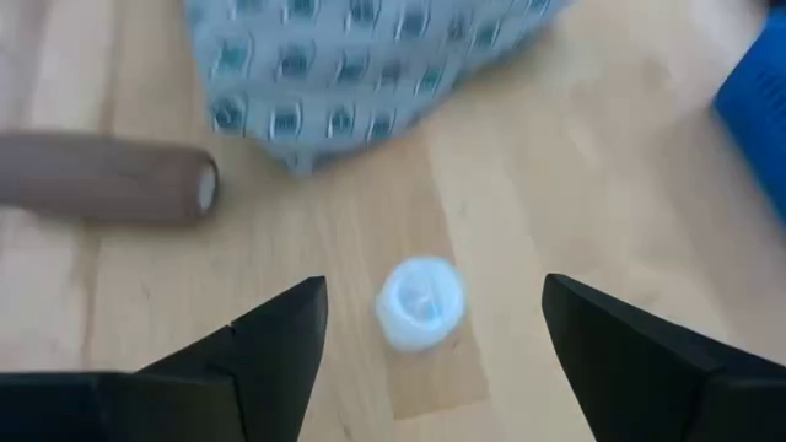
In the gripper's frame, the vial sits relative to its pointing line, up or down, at six centimetres down.
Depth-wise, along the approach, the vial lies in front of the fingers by eight centimetres.
